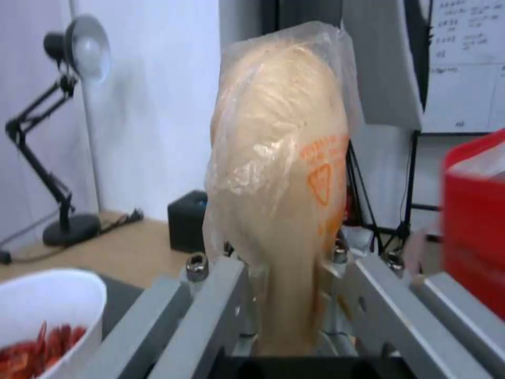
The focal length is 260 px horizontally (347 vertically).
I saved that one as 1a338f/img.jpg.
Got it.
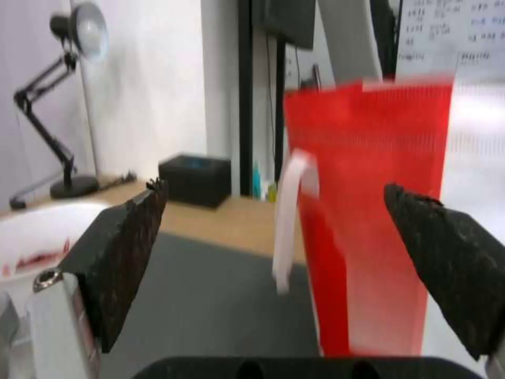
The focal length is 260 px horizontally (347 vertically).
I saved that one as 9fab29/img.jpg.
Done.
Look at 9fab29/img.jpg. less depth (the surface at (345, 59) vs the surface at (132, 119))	The surface at (132, 119)
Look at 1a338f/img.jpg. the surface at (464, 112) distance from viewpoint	2.10 m
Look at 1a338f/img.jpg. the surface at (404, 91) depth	1.38 m
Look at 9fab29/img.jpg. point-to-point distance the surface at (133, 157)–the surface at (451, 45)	2.63 m
